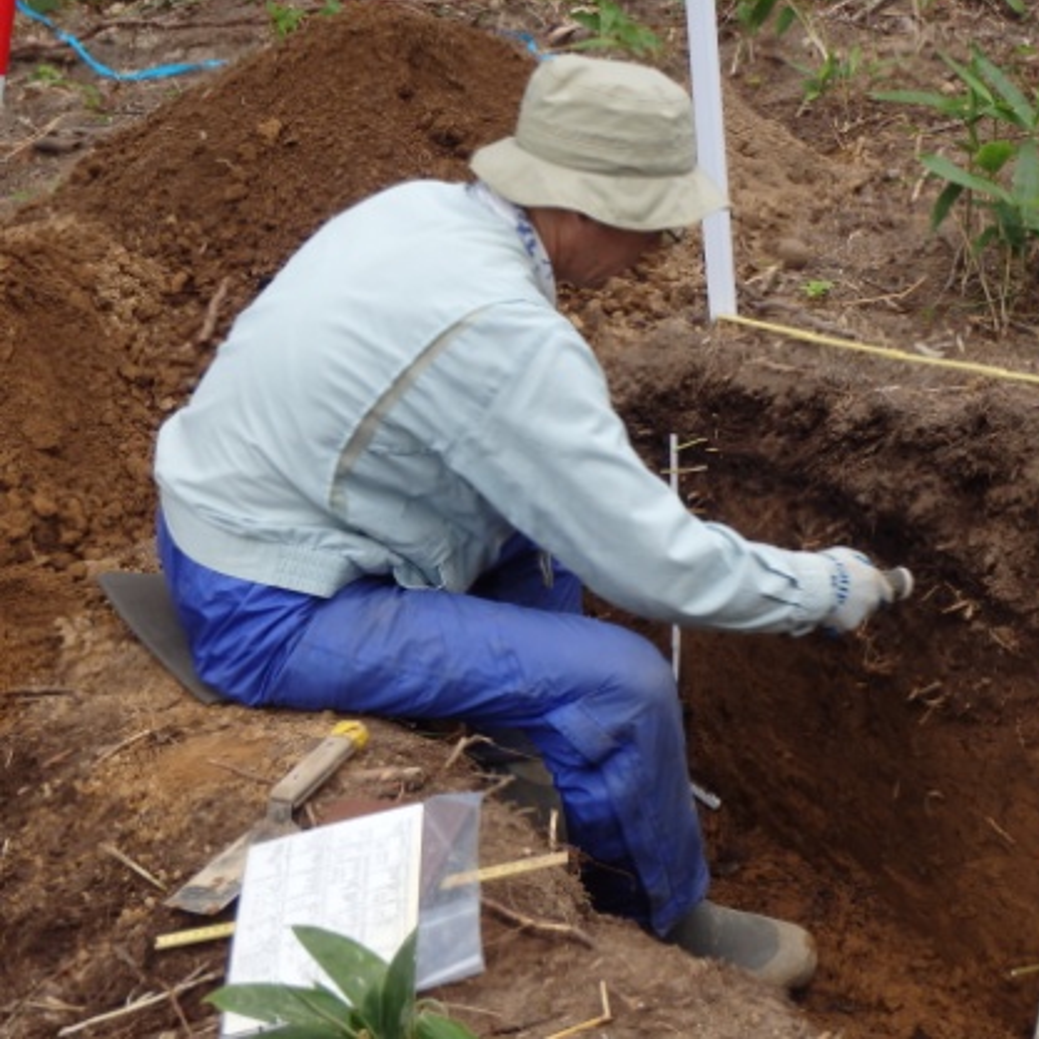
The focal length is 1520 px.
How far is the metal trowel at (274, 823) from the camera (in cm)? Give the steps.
Opposite edges: (365, 725), (188, 913)
Actual size ≈ 37.5 cm
Apparent size = √((365 - 188)² + (913 - 725)²) = 258 px
Distance = focal length × actual size / apparent size = 1520 × 37.5 / 258 = 220.9 cm
